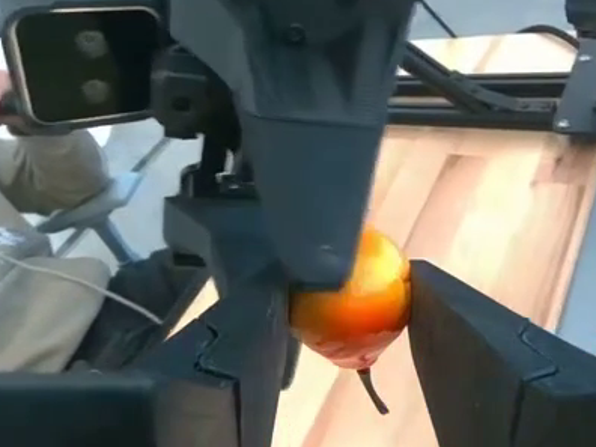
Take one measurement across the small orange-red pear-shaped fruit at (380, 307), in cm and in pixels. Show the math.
Physical size ≈ 2.5 cm
Edges: (332, 361), (409, 276)
Apparent size = √((409 − 332)² + (361 − 276)²) = 115 px
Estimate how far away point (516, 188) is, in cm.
46.2
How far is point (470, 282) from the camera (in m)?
0.413
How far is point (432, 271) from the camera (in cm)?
9.8
